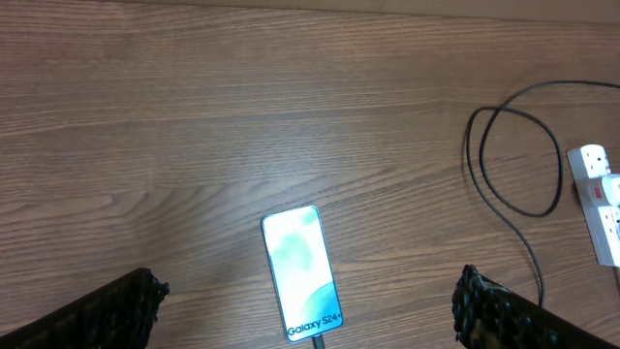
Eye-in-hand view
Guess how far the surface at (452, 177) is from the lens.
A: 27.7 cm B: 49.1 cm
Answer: B
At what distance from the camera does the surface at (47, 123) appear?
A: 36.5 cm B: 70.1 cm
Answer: A
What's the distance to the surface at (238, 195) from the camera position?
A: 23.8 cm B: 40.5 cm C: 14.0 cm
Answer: B
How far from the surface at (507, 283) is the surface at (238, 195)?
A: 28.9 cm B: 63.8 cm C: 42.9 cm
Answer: C
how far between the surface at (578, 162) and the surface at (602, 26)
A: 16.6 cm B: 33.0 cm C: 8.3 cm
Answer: B
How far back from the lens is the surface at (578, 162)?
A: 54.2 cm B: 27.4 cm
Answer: A
